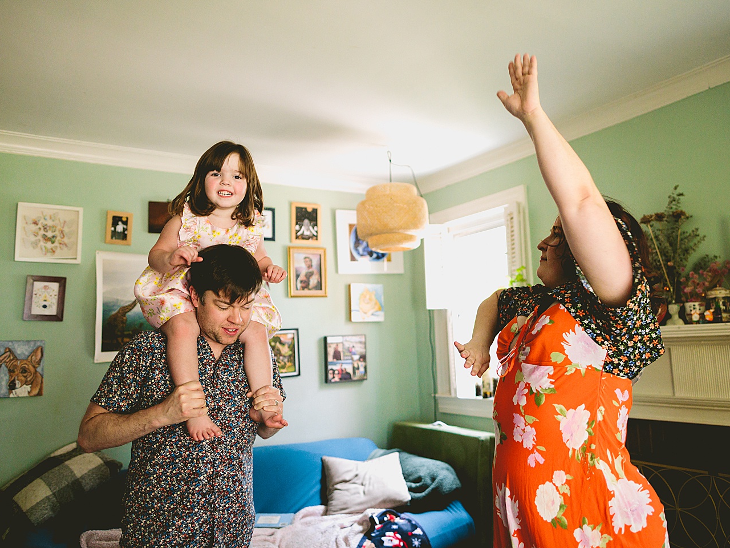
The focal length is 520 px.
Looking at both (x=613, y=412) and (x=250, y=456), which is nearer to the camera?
(x=613, y=412)

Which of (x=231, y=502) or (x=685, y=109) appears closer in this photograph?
(x=231, y=502)

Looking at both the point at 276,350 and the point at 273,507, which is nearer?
the point at 273,507

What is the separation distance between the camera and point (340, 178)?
186 inches

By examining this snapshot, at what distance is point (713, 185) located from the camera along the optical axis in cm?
285

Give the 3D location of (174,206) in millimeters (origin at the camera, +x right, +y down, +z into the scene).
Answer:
(-635, -225, 1737)

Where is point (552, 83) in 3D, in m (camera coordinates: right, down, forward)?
(1.08, -1.10, 3.03)

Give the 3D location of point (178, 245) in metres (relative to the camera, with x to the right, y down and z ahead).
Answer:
(-0.60, -0.09, 1.67)

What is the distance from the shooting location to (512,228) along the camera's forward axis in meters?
3.98

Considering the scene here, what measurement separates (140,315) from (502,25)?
2.94m

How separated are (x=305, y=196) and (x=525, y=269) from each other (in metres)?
1.96

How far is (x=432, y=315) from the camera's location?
15.9ft

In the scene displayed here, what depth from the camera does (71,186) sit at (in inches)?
144

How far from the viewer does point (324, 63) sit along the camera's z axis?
274cm

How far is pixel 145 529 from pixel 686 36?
306 cm

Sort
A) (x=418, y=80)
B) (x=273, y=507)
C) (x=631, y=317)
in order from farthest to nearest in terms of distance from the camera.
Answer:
(x=273, y=507) > (x=418, y=80) > (x=631, y=317)

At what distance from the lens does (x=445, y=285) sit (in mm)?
4604

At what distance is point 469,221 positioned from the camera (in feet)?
15.0

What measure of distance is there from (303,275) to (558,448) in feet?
11.3

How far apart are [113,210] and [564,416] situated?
11.6ft

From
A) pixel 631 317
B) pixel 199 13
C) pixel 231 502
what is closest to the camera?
pixel 631 317

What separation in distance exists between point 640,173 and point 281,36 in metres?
2.24

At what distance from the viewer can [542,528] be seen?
112cm
